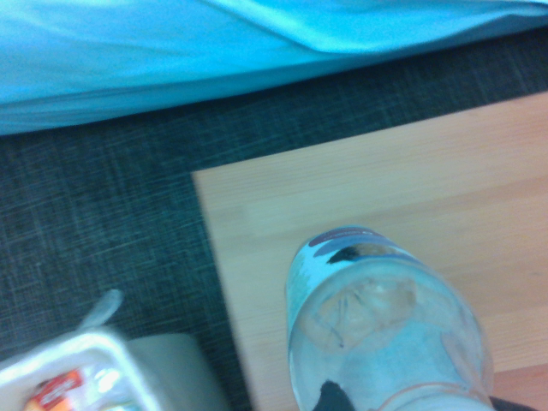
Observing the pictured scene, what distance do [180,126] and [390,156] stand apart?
635 millimetres

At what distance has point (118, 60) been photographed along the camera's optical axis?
0.64 metres

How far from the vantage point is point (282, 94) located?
1015 millimetres

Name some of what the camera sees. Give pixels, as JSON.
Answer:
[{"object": "clear bottle", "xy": [385, 334]}]

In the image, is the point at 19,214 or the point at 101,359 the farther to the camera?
the point at 19,214

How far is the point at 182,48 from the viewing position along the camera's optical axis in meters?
0.64

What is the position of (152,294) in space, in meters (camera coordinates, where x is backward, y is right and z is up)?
(-0.960, -0.225, -0.175)

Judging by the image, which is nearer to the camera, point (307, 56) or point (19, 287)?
point (307, 56)

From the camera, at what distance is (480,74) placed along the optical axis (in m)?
1.02

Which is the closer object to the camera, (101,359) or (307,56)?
(101,359)

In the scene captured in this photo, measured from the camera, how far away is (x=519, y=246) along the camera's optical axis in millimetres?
434

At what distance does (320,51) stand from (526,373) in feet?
1.47

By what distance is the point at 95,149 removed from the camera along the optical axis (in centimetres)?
101.5

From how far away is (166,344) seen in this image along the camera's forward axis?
2.403 ft

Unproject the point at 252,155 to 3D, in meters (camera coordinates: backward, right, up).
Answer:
(-0.997, -0.044, 0.086)

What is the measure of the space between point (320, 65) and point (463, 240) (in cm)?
38.8

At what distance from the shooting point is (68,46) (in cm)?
61.2

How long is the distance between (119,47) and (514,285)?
0.50 metres
